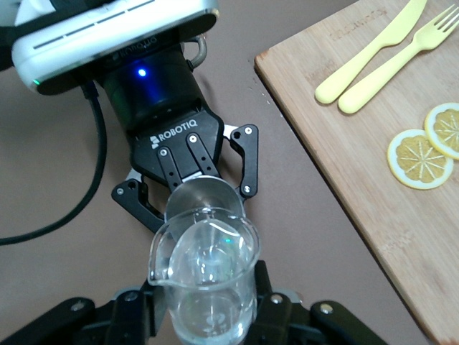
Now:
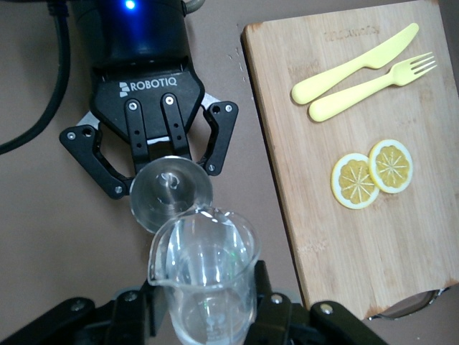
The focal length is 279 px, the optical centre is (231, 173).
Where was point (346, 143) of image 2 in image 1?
[391, 124]
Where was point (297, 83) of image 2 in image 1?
[318, 85]
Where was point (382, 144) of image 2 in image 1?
[435, 112]
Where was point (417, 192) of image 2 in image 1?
out of view
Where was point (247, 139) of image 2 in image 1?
[288, 153]
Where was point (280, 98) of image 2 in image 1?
[306, 105]
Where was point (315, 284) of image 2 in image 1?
[414, 286]
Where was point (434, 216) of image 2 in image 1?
out of view
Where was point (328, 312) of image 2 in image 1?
on the gripper
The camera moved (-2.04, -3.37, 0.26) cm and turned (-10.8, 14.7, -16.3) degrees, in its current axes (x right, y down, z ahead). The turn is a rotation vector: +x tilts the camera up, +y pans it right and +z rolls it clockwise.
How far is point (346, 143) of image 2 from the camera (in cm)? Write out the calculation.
In image 1: (391, 124)
Lens distortion: small
With the camera's turn undone = (391, 124) rotated by (10.8, -14.7, 16.3) degrees = (324, 111)
Shift in y = 111 - 143 = -32 px
Pixels from centre = 111 - 173 = -62 px
Depth = (focal length * move down - pixels from centre * move ahead) / shift = (279 * (-3.37) - (-62) * 0.26) / (-32) = (-940.23 - (-16.12)) / (-32) = -924.11 / (-32) = 28.9 cm
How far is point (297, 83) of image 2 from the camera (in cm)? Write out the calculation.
In image 1: (318, 85)
Lens distortion: small
With the camera's turn undone = (318, 85) rotated by (10.8, -14.7, 16.3) degrees = (277, 50)
Shift in y = 50 - 83 = -33 px
Pixels from centre = 50 - 173 = -123 px
Depth = (focal length * move down - pixels from centre * move ahead) / shift = (279 * (-3.37) - (-123) * 0.26) / (-33) = (-940.23 - (-31.98)) / (-33) = -908.25 / (-33) = 27.5 cm
